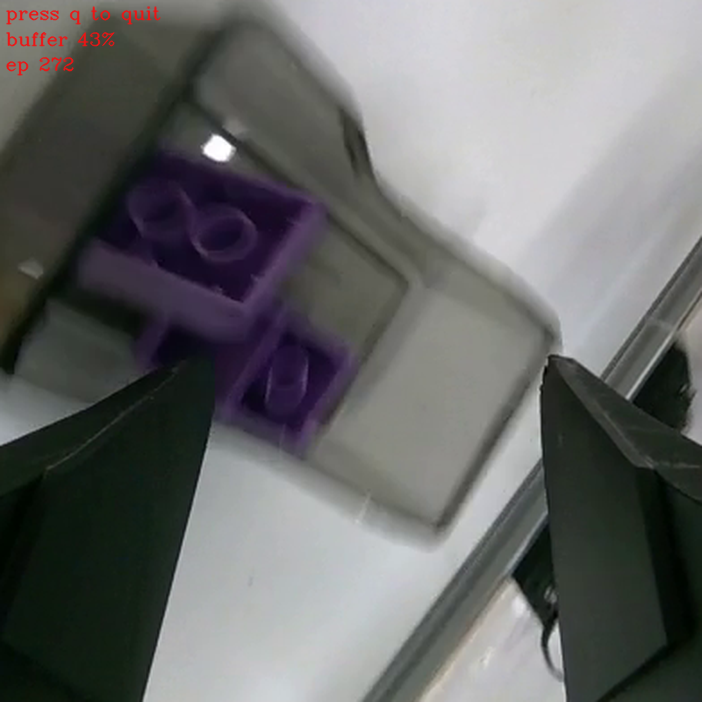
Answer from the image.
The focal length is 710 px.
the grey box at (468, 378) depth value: 32.5 cm
